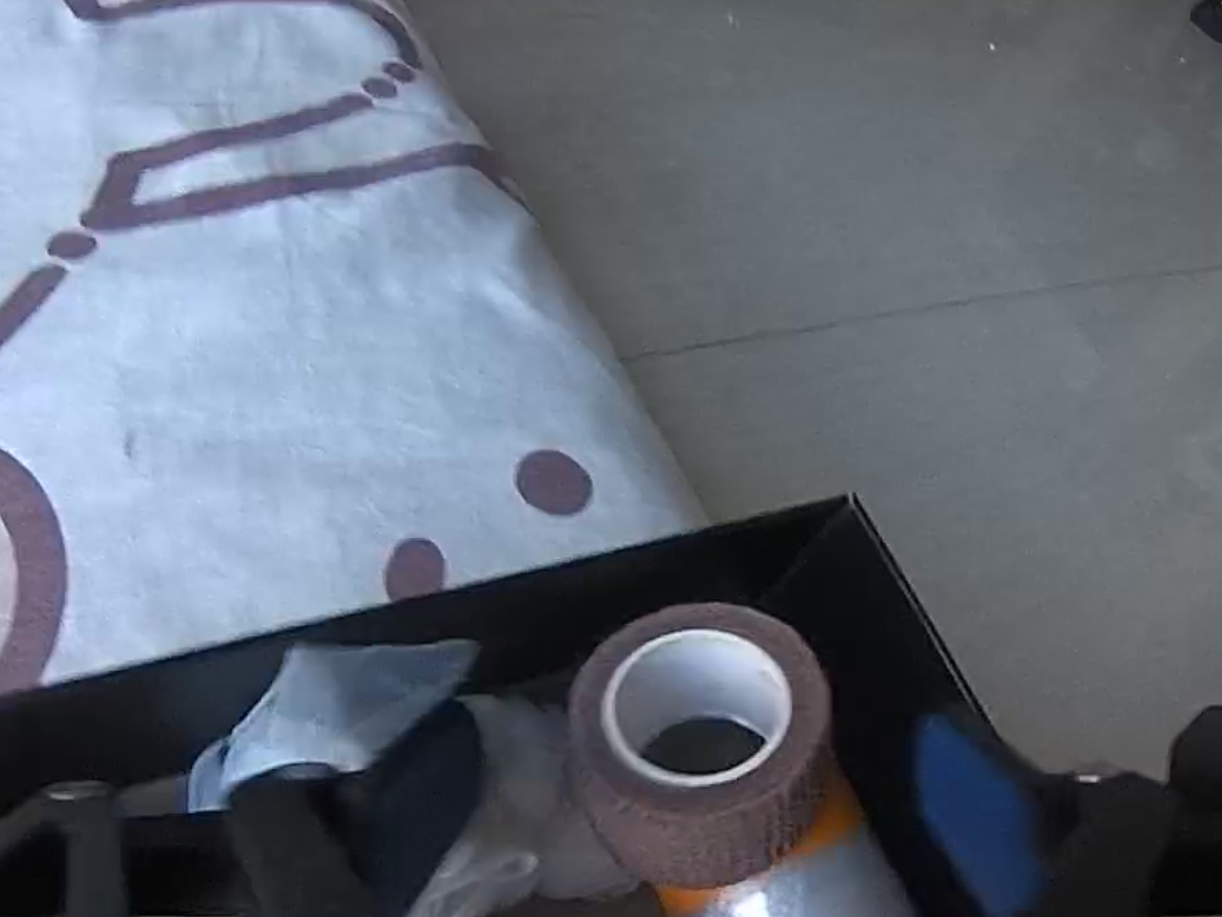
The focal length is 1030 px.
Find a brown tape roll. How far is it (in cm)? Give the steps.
Location: (700, 719)
Opposite edges: (690, 606), (715, 887)
Apparent size = sqrt((715 - 690)^2 + (887 - 606)^2) = 282 px
Actual size: about 4.3 cm
Depth = focal length * actual size / apparent size = 1030 * 4.3 / 282 = 15.7 cm
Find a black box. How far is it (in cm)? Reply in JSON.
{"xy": [47, 739], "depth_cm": 12.5}
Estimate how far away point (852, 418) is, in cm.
56.5
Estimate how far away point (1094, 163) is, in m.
0.888
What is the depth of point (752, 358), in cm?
56.3
